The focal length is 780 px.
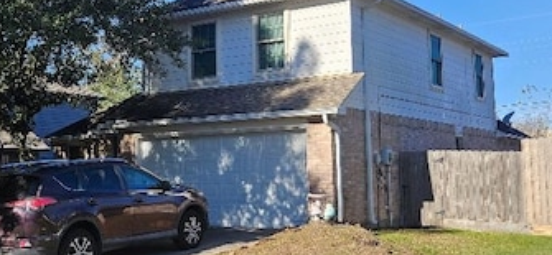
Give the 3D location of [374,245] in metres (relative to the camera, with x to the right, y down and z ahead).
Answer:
(1.44, 1.73, 11.65)

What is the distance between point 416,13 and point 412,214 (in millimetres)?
4801

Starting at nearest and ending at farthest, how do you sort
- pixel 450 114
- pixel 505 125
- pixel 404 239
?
pixel 404 239 < pixel 450 114 < pixel 505 125

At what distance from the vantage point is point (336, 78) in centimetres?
1677

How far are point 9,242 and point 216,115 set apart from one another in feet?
22.4

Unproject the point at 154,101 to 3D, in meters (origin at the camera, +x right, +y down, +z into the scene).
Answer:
(-3.03, -0.66, 19.34)

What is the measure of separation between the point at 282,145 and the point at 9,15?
702cm

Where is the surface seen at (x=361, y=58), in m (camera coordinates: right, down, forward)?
(1.87, -1.51, 17.11)

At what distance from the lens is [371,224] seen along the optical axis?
17055mm

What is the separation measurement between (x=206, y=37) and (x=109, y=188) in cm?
768

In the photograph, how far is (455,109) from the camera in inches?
852

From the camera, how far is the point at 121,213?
39.4ft

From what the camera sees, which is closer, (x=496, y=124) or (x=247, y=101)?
(x=247, y=101)

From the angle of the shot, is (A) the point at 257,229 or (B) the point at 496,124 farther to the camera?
(B) the point at 496,124

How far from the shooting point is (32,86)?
51.9ft

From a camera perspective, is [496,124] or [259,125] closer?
[259,125]

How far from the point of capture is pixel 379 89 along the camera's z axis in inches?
695

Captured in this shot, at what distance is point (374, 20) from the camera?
58.4ft

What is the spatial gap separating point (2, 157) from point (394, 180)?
14.7m

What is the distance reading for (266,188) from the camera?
17.0 metres

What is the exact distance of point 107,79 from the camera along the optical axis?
1825 centimetres

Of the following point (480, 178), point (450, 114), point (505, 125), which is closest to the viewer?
point (480, 178)

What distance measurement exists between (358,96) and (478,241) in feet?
13.2
